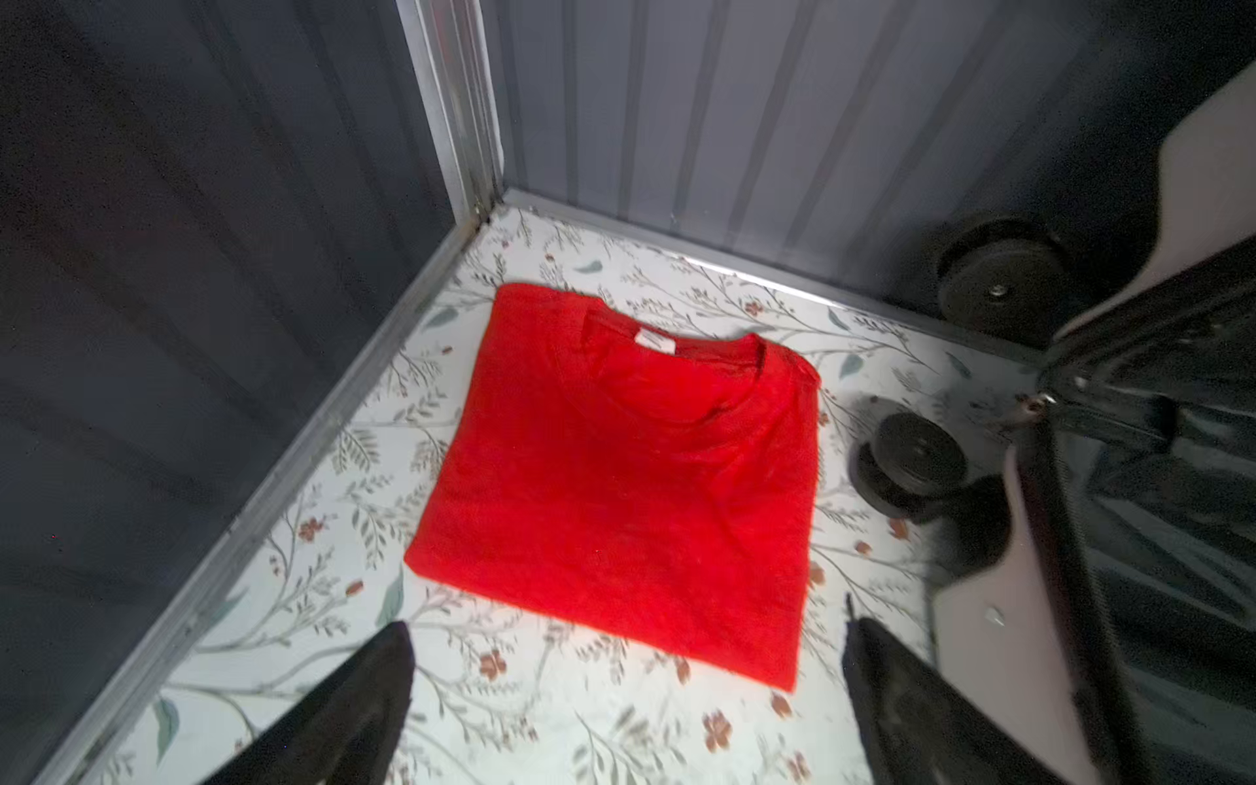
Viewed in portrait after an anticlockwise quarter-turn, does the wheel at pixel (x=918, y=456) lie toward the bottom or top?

Top.

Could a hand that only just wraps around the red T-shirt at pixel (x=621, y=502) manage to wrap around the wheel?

Yes.

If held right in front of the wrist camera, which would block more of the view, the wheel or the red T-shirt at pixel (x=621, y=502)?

The red T-shirt.

